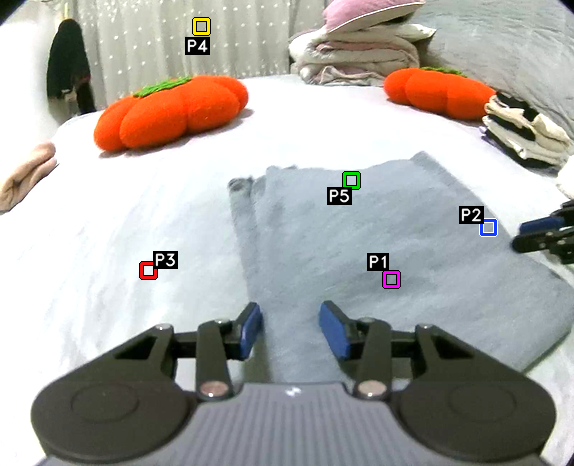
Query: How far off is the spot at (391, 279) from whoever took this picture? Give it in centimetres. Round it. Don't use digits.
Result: seventeen centimetres
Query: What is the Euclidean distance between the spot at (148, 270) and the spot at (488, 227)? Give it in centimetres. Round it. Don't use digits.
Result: thirty-two centimetres
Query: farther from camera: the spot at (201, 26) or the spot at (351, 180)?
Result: the spot at (201, 26)
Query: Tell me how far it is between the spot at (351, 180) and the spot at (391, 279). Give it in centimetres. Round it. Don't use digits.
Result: thirteen centimetres
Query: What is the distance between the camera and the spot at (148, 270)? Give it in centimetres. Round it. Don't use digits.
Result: twenty-one centimetres
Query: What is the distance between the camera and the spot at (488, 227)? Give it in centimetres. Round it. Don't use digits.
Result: twenty-one centimetres
